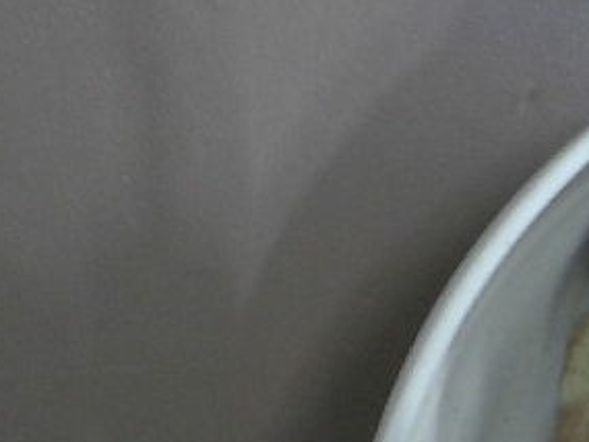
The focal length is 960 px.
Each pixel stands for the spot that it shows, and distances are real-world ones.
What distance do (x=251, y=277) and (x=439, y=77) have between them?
48 mm

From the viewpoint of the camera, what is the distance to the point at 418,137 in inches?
6.68

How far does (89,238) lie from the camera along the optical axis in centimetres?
15.6

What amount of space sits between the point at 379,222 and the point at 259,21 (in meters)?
0.041

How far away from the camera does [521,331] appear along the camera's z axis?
0.169 metres

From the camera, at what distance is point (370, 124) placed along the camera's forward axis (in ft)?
0.546

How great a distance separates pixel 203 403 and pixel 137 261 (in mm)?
28

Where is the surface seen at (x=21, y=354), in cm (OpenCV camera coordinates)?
(-4.4, 2.1, 15.6)

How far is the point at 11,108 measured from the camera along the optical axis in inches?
5.85

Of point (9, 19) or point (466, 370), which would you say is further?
point (466, 370)

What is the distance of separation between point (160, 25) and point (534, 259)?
0.075 meters

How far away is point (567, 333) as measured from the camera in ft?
0.561

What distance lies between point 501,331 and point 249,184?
50mm

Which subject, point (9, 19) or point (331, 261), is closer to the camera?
point (9, 19)

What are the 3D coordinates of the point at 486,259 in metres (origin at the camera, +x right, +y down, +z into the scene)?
(0.033, 0.006, 0.165)

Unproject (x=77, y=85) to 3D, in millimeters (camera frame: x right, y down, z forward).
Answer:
(-34, -21, 151)

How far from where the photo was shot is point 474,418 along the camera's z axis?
169mm

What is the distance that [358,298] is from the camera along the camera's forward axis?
172 mm

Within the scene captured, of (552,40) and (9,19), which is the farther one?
(552,40)

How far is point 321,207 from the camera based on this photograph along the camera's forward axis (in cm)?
16.7
